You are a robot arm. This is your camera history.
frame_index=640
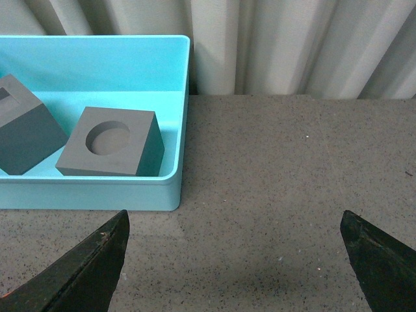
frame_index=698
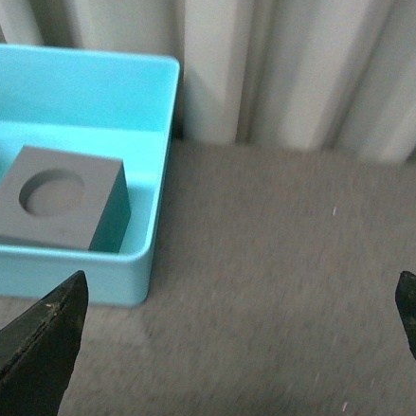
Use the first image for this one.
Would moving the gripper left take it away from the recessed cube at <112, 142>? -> no
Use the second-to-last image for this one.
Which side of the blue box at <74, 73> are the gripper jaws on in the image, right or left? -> right
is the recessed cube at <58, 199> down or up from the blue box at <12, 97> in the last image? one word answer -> down
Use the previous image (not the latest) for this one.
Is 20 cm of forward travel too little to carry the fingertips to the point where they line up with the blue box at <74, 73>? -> yes
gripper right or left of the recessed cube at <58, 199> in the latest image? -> right
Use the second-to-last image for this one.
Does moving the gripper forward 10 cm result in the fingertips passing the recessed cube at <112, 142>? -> no
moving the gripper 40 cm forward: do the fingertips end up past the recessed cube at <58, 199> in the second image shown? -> yes
